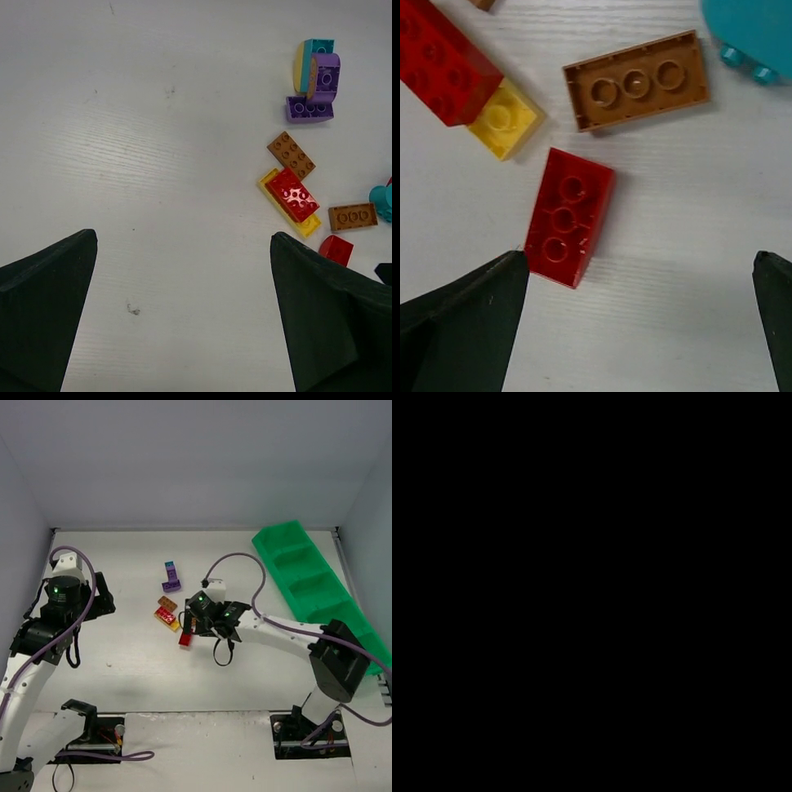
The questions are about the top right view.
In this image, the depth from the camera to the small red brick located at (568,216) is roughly 0.206 m.
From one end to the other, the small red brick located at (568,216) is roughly 0.061 m.
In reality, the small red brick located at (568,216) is 0.034 m wide.
